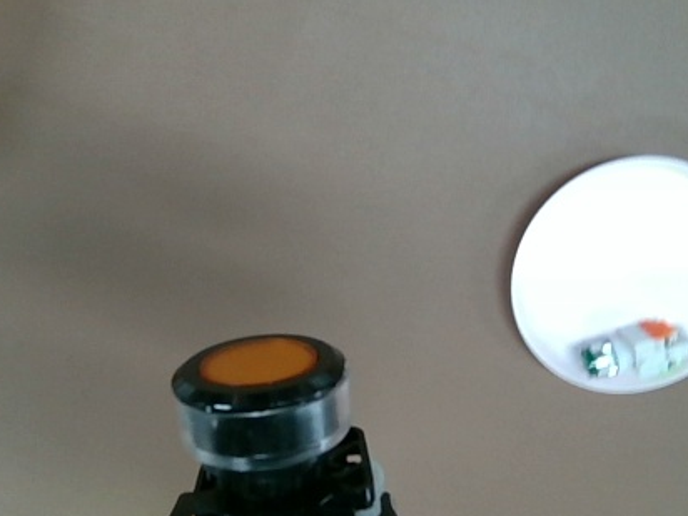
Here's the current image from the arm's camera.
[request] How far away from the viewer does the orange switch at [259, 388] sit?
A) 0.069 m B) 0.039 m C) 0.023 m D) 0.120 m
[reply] D
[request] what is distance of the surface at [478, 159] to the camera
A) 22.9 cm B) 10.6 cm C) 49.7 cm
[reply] C
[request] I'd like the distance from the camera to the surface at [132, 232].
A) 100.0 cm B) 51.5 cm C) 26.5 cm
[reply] B
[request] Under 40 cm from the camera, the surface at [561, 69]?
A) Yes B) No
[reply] B
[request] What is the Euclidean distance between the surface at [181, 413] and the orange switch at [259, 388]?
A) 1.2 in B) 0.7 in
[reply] B
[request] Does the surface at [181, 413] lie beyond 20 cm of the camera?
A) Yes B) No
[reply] B
